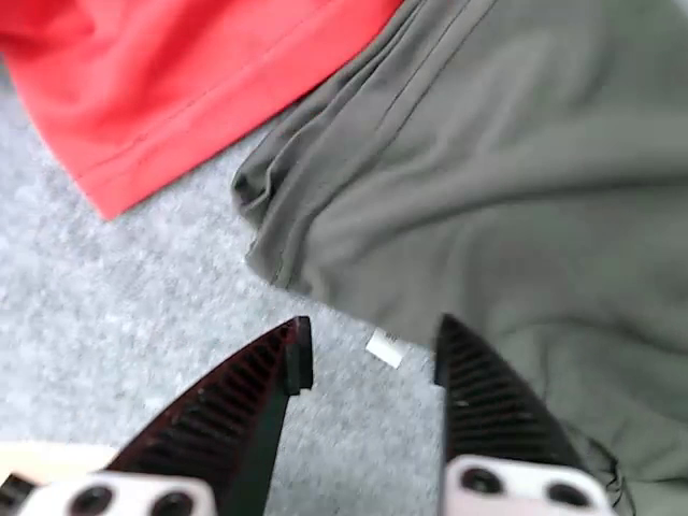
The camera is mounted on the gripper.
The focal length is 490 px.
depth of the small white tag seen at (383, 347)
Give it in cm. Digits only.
21.0
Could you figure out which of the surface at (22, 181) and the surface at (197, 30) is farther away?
surface at (22, 181)
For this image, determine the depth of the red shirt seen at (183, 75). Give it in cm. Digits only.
15.2
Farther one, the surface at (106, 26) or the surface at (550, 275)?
surface at (550, 275)
